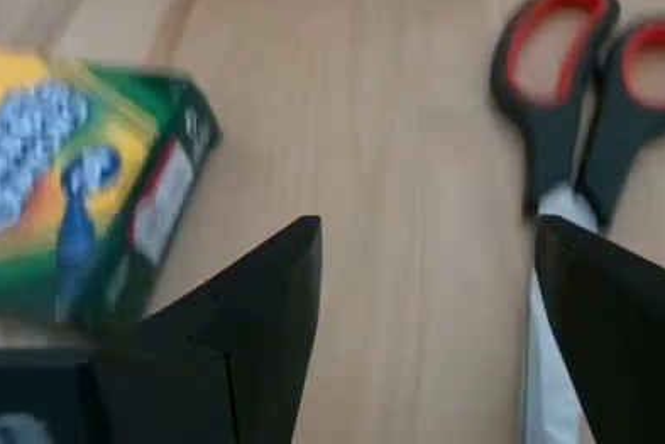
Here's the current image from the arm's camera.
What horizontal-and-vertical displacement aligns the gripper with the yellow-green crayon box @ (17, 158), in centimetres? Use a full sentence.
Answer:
Along its own axes, the gripper should go toward the yellow-green crayon box @ (17, 158) by 10.5 cm left and 0.1 cm up.
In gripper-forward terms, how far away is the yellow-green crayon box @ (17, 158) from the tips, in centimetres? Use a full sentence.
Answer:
The forward offset of the yellow-green crayon box @ (17, 158) from the gripper's fingertips along the tool axis is 3.6 cm.
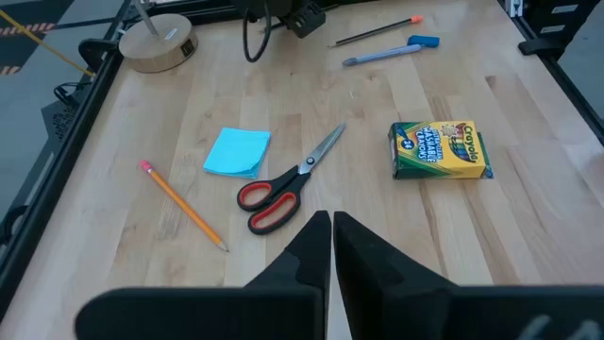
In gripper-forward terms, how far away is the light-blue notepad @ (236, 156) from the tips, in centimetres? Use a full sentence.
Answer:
The forward offset of the light-blue notepad @ (236, 156) from the gripper's fingertips along the tool axis is 30.7 cm.
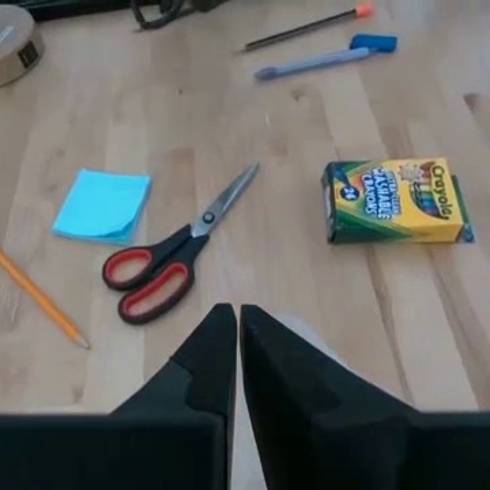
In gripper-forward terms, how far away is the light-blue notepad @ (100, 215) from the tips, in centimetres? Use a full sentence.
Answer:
The forward offset of the light-blue notepad @ (100, 215) from the gripper's fingertips along the tool axis is 30.6 cm.
